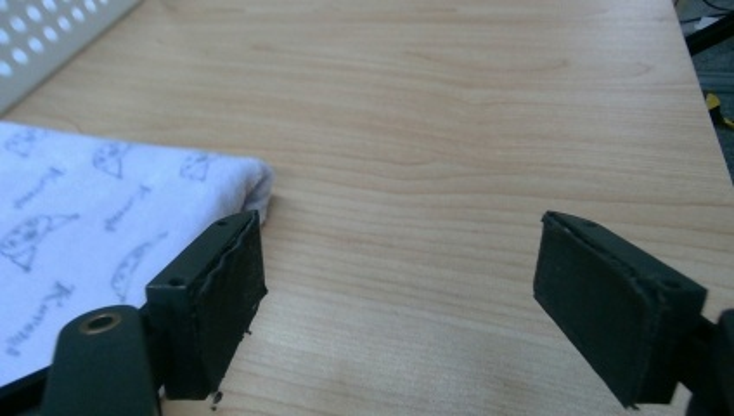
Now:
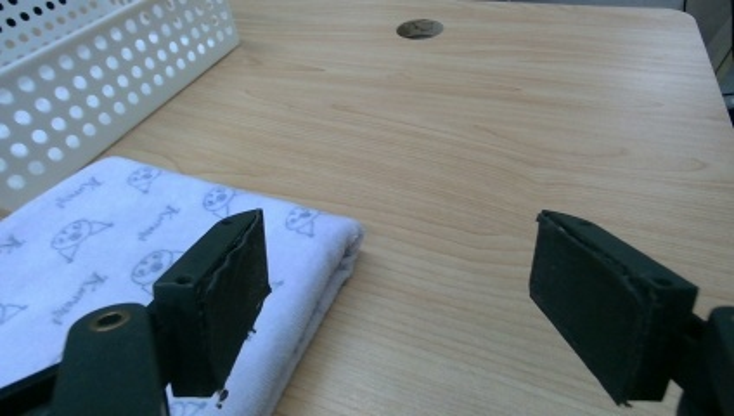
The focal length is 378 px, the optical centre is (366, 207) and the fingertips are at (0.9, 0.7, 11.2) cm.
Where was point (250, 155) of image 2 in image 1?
[160, 108]
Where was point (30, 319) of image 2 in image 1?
out of view
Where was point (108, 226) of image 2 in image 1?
out of view
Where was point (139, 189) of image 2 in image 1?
[18, 153]
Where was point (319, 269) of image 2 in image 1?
[209, 215]
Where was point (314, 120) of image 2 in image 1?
[232, 64]
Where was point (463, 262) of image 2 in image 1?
[388, 196]
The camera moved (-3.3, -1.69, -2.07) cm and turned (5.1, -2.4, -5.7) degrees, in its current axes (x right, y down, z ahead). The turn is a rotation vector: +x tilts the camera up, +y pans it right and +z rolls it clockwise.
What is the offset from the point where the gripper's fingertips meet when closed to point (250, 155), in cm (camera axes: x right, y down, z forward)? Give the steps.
Match in image 1: (160, 108)
Lens distortion: small
Corrected for the turn = (160, 108) rotated by (-5.1, 2.4, 5.7) degrees = (193, 127)
Parallax in x = 193 - 250 = -57 px
Pixels from centre = 193 - 366 = -173 px
Depth = (focal length · move right - pixels from centre · move ahead) / parallax = (378 · (-3.3) - (-173) · (-2.07)) / (-57) = (-1247.4 - 358.11) / (-57) = -1605.51 / (-57) = 28.2 cm
Right of the camera = (x - centre x) · depth / focal length = (250 - 366) · 28.2 / 378 = -8.7 cm
Down from the camera = (y - centre y) · depth / focal length = (155 - 207) · 28.2 / 378 = -3.9 cm
From the fingertips = (right, down, depth) - fingertips = (-8.7, -3.9, 28.2) - (0.9, 0.7, 11.2) = (-9.6, -4.6, 17.0) cm
Would the fingertips close on that exact spot? no
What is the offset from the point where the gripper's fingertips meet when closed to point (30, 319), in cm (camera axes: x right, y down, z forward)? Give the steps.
Match in image 1: out of view, so can't triangulate
Estimated depth ≈ 17.0 cm
Right of the camera ≈ -15.3 cm
Down from the camera ≈ 5.1 cm
From the fingertips = (right, down, depth) - fingertips = (-15.3, 5.1, 17.0) - (0.9, 0.7, 11.2) = (-16.2, 4.4, 5.8) cm
Would the fingertips close on that exact spot? no
